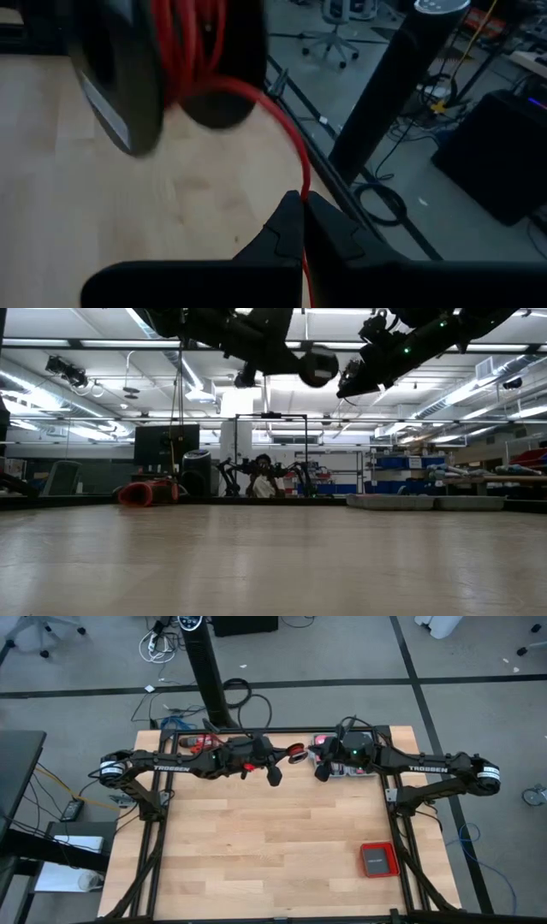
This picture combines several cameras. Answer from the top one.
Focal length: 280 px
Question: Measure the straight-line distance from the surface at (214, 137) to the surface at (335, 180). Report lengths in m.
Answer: It comes to 0.20 m.

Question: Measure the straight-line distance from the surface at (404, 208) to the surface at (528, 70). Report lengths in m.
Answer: It comes to 1.23 m.

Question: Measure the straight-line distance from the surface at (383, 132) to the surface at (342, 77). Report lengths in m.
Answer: It comes to 1.75 m.

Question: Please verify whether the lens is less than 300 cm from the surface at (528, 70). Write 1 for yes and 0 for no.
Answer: 1

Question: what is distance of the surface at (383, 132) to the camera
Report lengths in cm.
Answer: Roughly 96 cm.

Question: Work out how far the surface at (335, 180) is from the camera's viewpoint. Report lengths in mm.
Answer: 418 mm.

